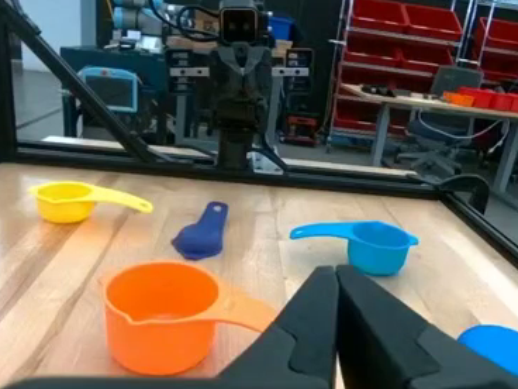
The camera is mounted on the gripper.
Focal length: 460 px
After a horizontal flip of the picture, which one should I tell a viewer is the rightmost, the blue cup located at (380, 243) or the orange cup located at (168, 300)? Format: JSON Answer: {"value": "the orange cup"}
If this image were rotated 180 degrees, on which side of the blue cup located at (380, 243) would the orange cup located at (168, 300) be, left or right? Format: JSON Answer: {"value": "right"}
